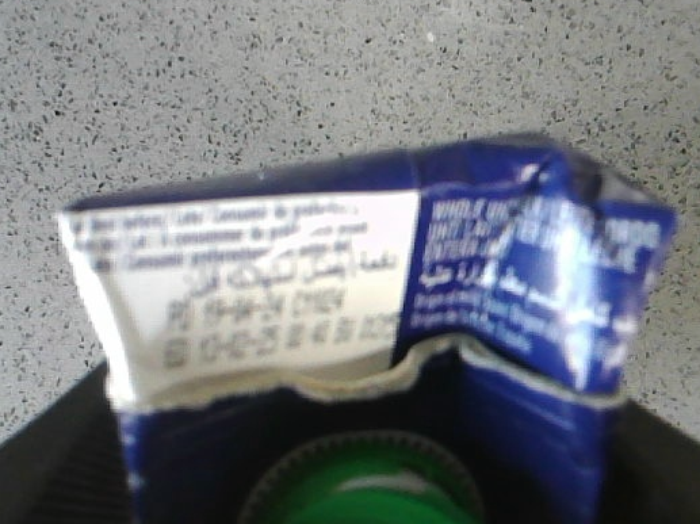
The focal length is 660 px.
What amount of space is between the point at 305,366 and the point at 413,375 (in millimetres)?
13

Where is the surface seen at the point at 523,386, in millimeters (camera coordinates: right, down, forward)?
(20, 14, 77)

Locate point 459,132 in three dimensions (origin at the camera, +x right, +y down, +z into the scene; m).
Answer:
(0.047, -0.055, 0.280)

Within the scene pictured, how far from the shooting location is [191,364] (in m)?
0.075

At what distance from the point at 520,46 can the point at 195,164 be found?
0.484 ft

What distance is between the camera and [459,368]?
8.1 cm

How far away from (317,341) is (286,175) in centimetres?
2.0

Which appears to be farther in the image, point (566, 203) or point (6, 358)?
point (6, 358)

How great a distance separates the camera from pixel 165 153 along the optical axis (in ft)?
0.911

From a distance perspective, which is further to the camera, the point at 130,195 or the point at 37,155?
the point at 37,155

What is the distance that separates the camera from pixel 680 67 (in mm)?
280

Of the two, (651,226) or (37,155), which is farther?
(37,155)

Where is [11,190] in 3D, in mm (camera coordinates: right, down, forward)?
(-141, -30, 277)

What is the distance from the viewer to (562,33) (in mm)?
280

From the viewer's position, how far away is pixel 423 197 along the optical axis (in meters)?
0.074

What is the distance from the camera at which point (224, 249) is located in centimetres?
7.3

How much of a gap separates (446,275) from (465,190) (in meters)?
0.011

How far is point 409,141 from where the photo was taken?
28.0 centimetres

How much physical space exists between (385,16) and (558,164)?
8.92 inches

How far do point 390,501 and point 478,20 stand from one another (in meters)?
0.250

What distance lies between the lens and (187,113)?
0.278 m
